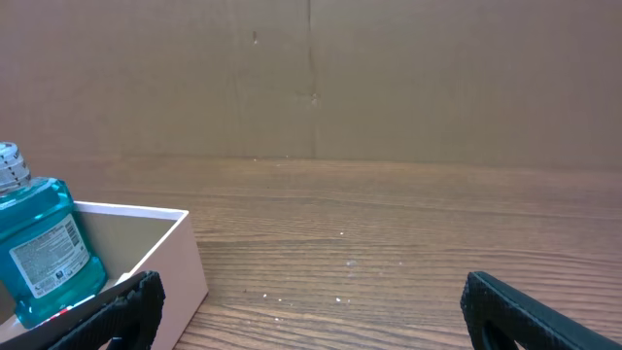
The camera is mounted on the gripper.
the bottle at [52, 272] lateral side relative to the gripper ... Left
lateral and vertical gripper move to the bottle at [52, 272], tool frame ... 9.4 inches left, 5.2 inches down
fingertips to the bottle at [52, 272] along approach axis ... 6.0 inches
